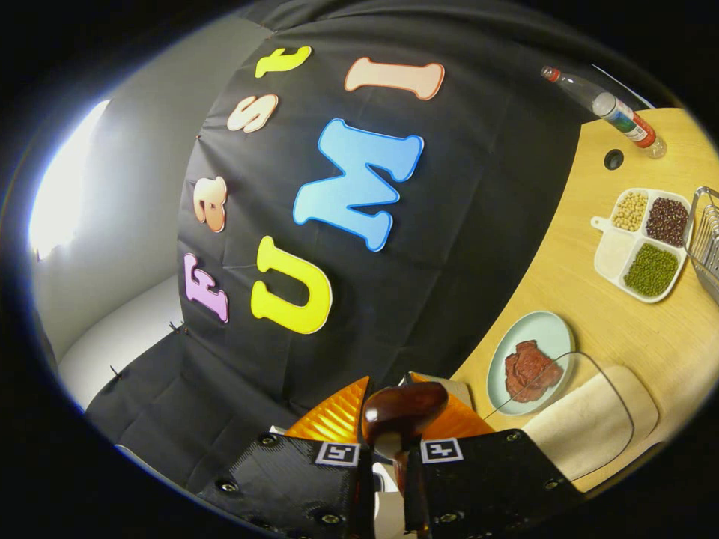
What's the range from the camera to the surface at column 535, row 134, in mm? 380 millimeters.
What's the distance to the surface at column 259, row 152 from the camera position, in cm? 65.8 centimeters.
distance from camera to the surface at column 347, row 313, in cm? 69.6 centimeters.
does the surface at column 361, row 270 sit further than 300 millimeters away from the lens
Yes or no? Yes.
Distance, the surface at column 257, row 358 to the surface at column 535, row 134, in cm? 124.2 centimeters.
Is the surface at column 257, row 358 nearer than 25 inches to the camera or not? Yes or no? No.
